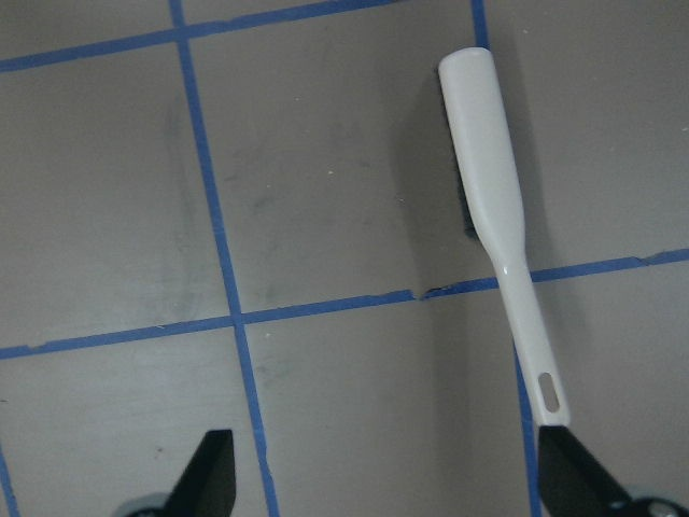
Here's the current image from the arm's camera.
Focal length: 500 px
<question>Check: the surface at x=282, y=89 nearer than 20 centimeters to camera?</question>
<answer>No.</answer>
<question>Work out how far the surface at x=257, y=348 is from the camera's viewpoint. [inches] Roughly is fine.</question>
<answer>Close to 17 inches.</answer>
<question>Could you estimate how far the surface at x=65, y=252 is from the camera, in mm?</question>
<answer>Maybe 427 millimeters.</answer>
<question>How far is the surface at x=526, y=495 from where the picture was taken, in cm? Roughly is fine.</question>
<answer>It's about 45 centimeters away.</answer>
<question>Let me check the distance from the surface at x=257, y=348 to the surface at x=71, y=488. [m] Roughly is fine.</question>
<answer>Roughly 0.23 meters.</answer>
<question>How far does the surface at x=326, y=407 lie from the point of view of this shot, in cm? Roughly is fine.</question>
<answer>Estimated at 44 centimeters.</answer>
